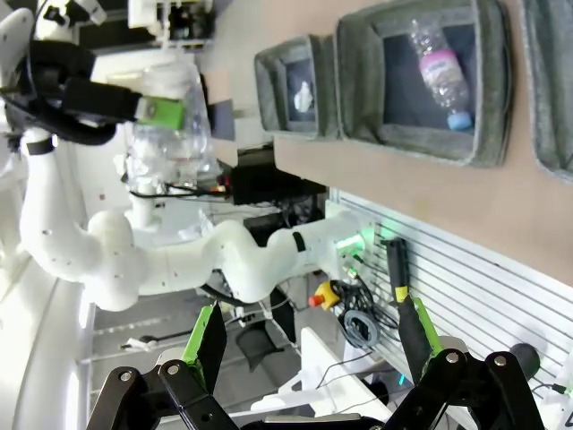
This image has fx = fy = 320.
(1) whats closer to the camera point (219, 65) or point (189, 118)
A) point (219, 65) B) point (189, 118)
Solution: B
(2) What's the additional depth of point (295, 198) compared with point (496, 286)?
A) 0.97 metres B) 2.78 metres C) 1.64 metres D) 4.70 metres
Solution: C
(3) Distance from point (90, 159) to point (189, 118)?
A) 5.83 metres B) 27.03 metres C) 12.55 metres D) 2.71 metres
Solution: A
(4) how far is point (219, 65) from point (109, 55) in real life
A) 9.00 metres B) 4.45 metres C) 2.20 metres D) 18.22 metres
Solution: C
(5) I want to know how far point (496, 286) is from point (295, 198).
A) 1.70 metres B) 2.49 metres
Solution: A
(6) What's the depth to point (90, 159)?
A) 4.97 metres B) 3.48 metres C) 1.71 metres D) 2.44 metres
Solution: A
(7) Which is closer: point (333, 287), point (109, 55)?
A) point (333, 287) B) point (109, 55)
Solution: A
